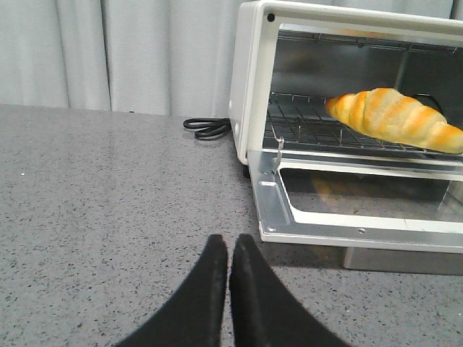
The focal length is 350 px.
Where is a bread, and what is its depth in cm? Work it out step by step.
Position in the image: (381, 113)
Endpoints: (390, 142), (402, 95)
Size in the image = sqrt((402 - 390)^2 + (142 - 95)^2) = 49 px
True size: about 5.4 cm
Distance from the camera = focal length * true size / size in the image = 350 * 5.4 / 49 = 38.6 cm
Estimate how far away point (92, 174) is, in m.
0.415
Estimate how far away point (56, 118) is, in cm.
58.5
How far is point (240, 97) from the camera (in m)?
0.434
